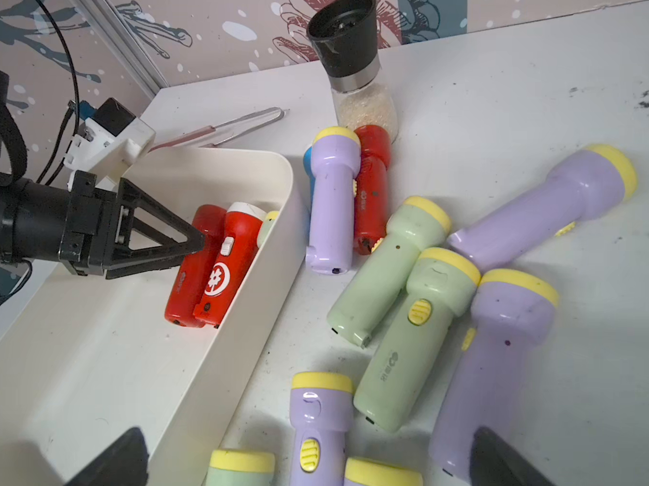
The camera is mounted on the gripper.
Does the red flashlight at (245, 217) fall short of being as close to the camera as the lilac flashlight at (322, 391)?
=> Yes.
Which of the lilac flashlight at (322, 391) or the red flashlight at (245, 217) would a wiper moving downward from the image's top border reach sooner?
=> The red flashlight.
